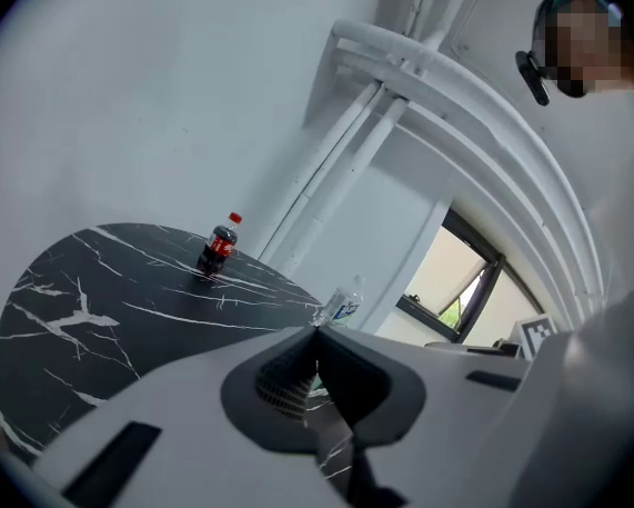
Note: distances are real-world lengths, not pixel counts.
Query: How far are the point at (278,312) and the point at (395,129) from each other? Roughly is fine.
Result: 132 cm
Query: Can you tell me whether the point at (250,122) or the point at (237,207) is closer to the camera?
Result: The point at (250,122)
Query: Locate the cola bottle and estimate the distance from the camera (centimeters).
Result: (218,248), 34 cm
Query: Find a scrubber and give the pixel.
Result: I don't see the scrubber anywhere in the frame.
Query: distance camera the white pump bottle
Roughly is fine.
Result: The camera can't see the white pump bottle from here.
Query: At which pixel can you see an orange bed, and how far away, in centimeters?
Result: This photo doesn't show any orange bed.
